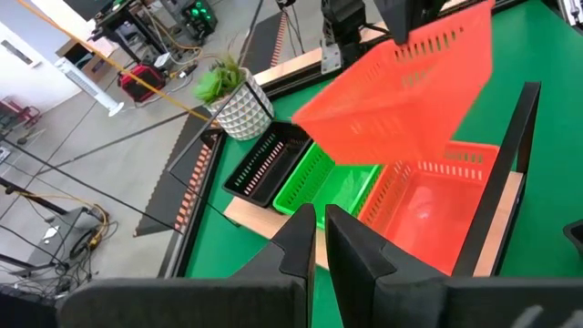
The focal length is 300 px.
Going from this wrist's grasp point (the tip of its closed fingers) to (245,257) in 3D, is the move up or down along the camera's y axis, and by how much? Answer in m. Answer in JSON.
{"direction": "down", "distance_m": 0.142}

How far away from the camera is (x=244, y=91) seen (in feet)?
2.182

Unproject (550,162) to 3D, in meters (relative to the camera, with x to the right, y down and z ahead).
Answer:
(0.339, -0.006, 0.384)

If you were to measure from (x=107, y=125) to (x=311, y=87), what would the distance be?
4.681 m

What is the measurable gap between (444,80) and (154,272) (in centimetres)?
225.4

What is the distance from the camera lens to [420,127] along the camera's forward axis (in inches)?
6.85

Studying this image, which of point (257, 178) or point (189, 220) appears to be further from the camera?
point (189, 220)

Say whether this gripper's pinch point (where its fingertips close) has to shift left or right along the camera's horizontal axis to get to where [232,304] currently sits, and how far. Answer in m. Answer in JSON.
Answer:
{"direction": "left", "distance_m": 0.018}

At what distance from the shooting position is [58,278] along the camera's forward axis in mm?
2540

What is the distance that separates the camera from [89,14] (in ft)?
12.211

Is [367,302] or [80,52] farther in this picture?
[80,52]

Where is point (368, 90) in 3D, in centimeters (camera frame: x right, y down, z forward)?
(7.4, -7.6, 29.3)

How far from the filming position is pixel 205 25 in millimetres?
4746

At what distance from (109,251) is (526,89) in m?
2.909

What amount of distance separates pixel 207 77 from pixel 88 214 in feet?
9.604

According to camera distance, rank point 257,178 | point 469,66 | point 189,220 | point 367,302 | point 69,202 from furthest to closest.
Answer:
point 69,202
point 189,220
point 257,178
point 469,66
point 367,302

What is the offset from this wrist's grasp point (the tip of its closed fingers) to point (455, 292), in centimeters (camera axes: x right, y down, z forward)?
(0.9, -0.4, -7.5)

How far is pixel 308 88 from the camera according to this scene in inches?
30.38

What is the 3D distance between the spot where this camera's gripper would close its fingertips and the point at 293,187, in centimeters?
31.4

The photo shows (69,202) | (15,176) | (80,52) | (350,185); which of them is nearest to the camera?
(350,185)

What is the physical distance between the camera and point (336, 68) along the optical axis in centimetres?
72.8

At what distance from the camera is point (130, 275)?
6.971 ft

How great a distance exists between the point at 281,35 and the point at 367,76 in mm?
3366

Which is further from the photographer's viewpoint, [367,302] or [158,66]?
[158,66]

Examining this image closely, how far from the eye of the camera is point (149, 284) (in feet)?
0.116

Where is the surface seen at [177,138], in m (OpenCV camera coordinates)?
(-1.199, -0.301, 3.027)

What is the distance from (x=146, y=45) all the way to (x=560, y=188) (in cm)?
540.8
